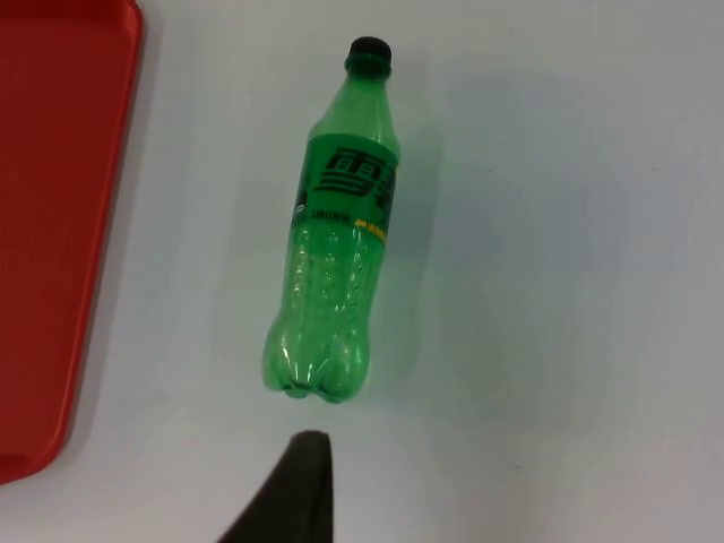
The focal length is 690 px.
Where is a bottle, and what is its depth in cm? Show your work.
Location: (318, 339)
Opposite edges: (293, 211), (387, 225)
Apparent span = √((387 - 293)² + (225 - 211)²) = 95 px
Physical span ≈ 5.8 cm
Distance = focal length · physical span / apparent span = 690 · 5.8 / 95 = 42.1 cm
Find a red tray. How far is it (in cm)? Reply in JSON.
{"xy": [69, 51], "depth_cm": 51.7}
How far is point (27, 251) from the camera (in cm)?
46.9
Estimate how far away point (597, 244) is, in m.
0.458
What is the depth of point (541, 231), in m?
0.462
